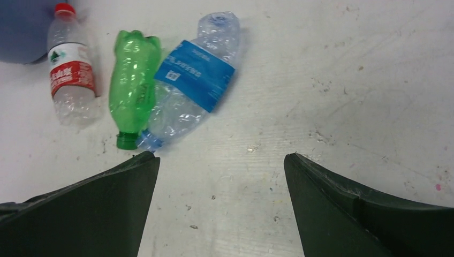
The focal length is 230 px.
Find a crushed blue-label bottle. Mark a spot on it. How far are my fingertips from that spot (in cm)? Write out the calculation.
Where the fingertips would meet: pixel (220, 156), depth ~ 14.9 cm
Crushed blue-label bottle: pixel (193, 69), depth ~ 28.7 cm
Ahead = object depth - fingertip depth = 28.7 - 14.9 = 13.8 cm
Right of the fingertips ~ -3.7 cm
Down from the fingertips ~ -9.0 cm
Distance = sqrt(ahead**2 + right**2 + down**2) = sqrt(13.8**2 + (-3.7)**2 + (-9.0)**2) = 16.9 cm
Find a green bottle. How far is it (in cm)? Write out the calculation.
Position in the image: (136, 49)
Edge pixels: (127, 149), (139, 31)
Apparent span = sqrt((139 - 127)**2 + (149 - 31)**2) = 119 px
True span ~ 15.9 cm
Depth = focal length * true span / apparent span = 230 * 15.9 / 119 = 30.7 cm
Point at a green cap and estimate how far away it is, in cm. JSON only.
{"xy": [127, 138], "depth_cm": 32.0}
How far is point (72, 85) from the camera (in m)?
0.36
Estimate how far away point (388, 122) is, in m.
0.23
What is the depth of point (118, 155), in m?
0.35
